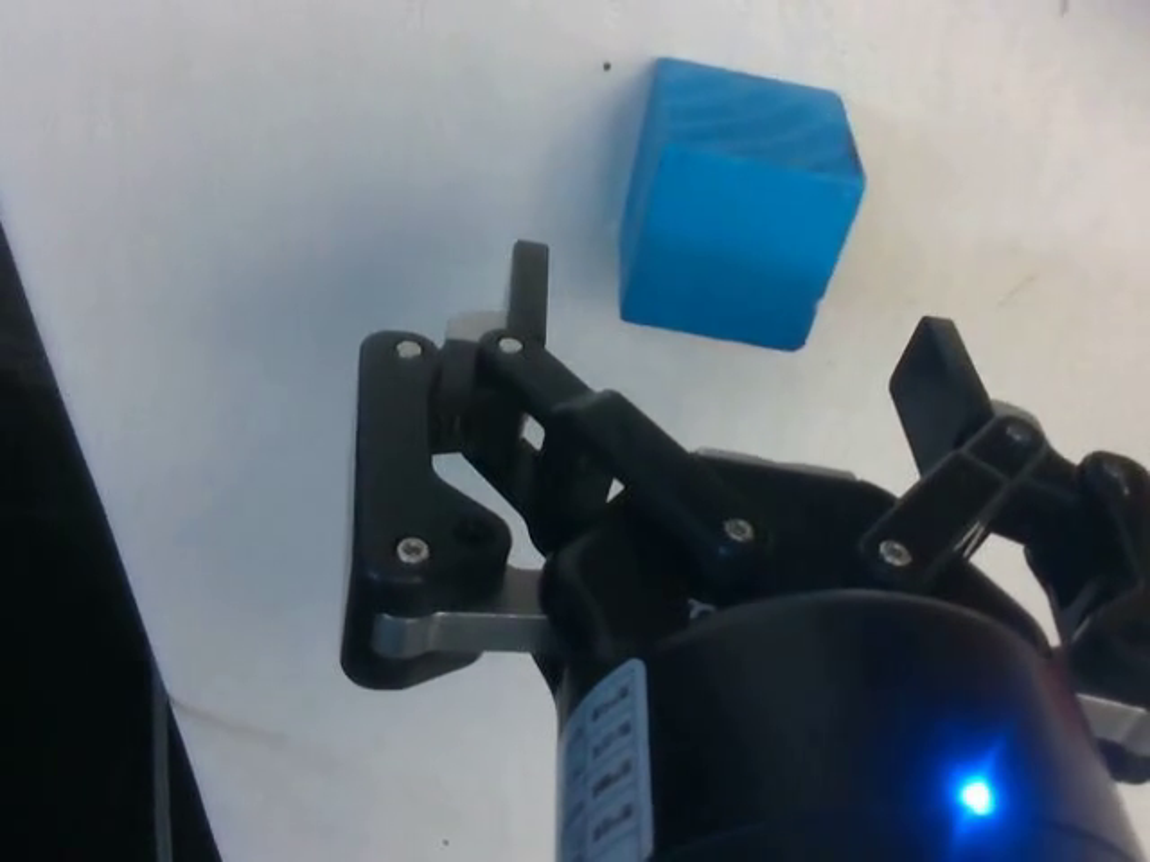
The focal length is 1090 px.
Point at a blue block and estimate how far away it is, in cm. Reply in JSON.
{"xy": [748, 180], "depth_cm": 25.3}
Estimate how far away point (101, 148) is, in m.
0.313
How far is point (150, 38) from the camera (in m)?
0.291
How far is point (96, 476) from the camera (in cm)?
40.1
